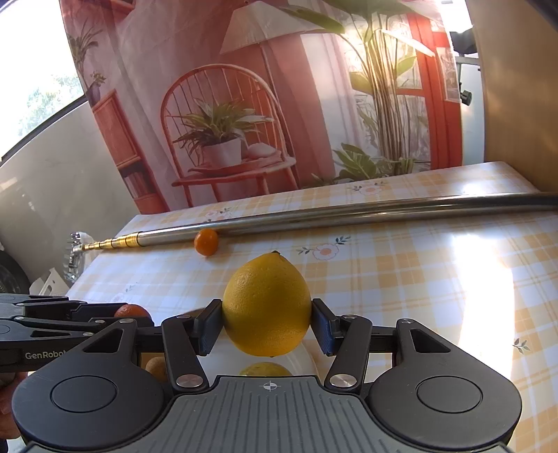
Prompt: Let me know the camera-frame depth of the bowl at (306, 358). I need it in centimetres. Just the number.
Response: 17.9

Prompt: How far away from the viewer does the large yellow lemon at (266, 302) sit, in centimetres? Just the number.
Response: 11.8

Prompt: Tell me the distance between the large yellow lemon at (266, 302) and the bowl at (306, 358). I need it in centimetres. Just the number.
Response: 8.9

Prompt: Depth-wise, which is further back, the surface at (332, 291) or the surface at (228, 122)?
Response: surface at (228, 122)

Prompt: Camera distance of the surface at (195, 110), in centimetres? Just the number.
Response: 70.4

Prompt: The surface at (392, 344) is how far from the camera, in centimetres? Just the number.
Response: 8.0

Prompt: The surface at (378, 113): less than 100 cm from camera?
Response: yes

